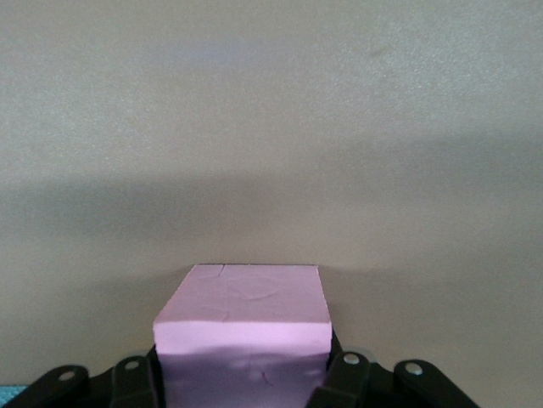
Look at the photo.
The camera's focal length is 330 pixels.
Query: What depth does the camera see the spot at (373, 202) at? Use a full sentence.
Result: The distance between the lens and the spot at (373, 202) is 16.2 cm.
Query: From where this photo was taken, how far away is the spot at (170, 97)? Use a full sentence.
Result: The distance from the camera to the spot at (170, 97) is 15.4 cm.
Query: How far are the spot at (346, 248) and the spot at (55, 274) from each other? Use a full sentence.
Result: From the spot at (346, 248) to the spot at (55, 274) it is 15.5 cm.
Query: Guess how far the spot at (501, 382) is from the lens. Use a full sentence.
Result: Judging by eye, the spot at (501, 382) is 18.0 cm from the camera.
